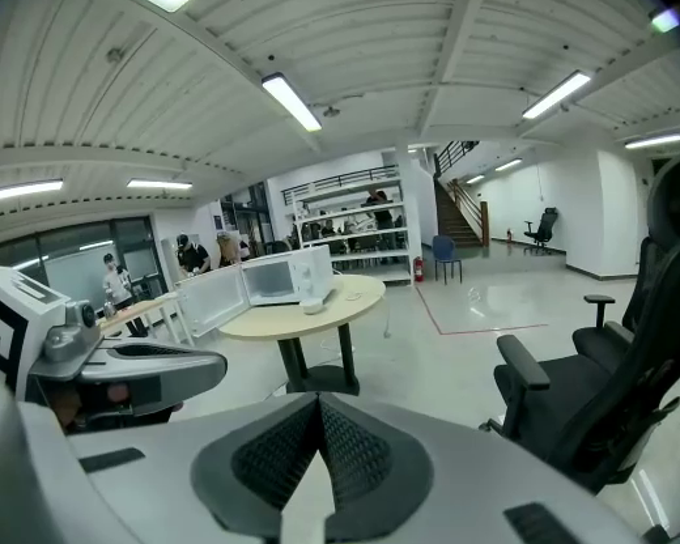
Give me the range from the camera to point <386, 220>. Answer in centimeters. about 373.0 cm
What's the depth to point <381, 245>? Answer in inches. about 160.0 in
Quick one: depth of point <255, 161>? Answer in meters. about 3.694 m
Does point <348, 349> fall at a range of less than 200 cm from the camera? yes
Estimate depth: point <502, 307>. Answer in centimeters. about 205.1 cm
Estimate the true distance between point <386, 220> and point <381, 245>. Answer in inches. about 21.4 in
